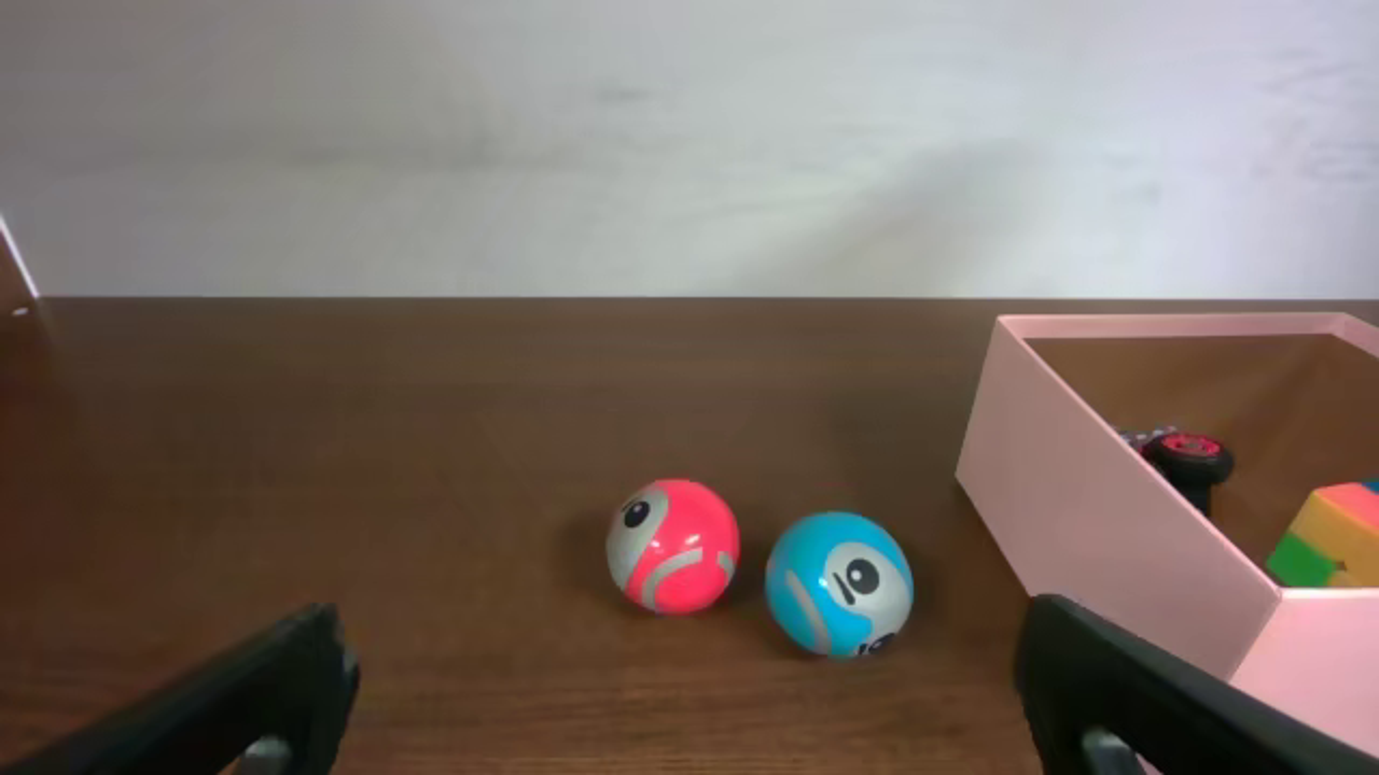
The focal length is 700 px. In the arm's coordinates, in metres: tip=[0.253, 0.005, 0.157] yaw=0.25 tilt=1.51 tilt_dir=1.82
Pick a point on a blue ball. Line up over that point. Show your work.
Blue ball: at (841, 582)
Spot straight below the gripper: below the image
Gap right in the image: about 0.060 m
Gap up in the image: about 0.129 m
Image right, in the arm's axes = (cos(yaw), sin(yaw)) = (cos(0.25), sin(0.25)) = (0.969, 0.247)
Image up, in the arm's axes = (-sin(yaw), cos(yaw)) = (-0.247, 0.969)
Move = gap right * image right + gap up * image up = 0.060 * (0.969, 0.247) + 0.129 * (-0.247, 0.969) = (0.026, 0.140) m
Goal = tip + move = (0.253, 0.005) + (0.026, 0.140) = (0.279, 0.145) m
Length of the move = sqrt(0.026^2 + 0.140^2) = 0.142 m
Lined up before moving (within 0.02 m)? 0.142 >= 0.02, so no
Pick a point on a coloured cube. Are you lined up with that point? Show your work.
Coloured cube: at (1324, 556)
Spot straight below the gripper: below the image
Gap right in the image: about 0.286 m
Gap up in the image: about 0.167 m
Image right, in the arm's axes = (cos(yaw), sin(yaw)) = (cos(0.25), sin(0.25)) = (0.969, 0.247)
Image up, in the arm's axes = (-sin(yaw), cos(yaw)) = (-0.247, 0.969)
Move = gap right * image right + gap up * image up = 0.286 * (0.969, 0.247) + 0.167 * (-0.247, 0.969) = (0.236, 0.232) m
Goal = tip + move = (0.253, 0.005) + (0.236, 0.232) = (0.489, 0.237) m
Length of the move = sqrt(0.236^2 + 0.232^2) = 0.331 m
Lined up (within 0.02 m)? 0.331 >= 0.02, so no
